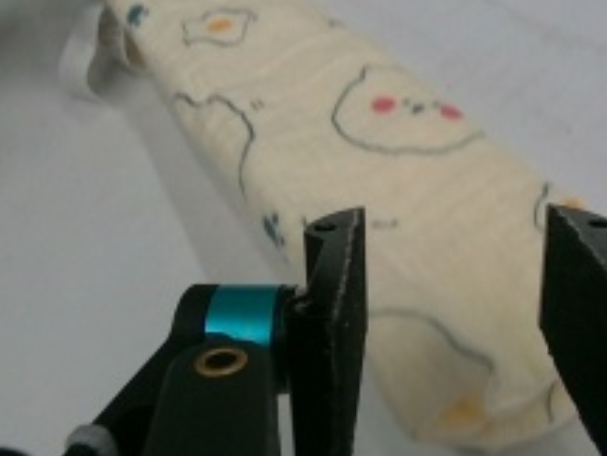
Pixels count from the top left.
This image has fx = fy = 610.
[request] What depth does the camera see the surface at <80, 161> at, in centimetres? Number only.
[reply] 28.4
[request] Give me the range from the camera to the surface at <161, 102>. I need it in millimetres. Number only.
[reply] 288
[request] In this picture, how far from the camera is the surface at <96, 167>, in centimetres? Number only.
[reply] 27.6
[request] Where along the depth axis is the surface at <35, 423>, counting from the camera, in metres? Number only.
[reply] 0.204
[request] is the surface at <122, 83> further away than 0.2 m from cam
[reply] yes
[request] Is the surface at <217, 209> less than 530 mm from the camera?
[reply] yes
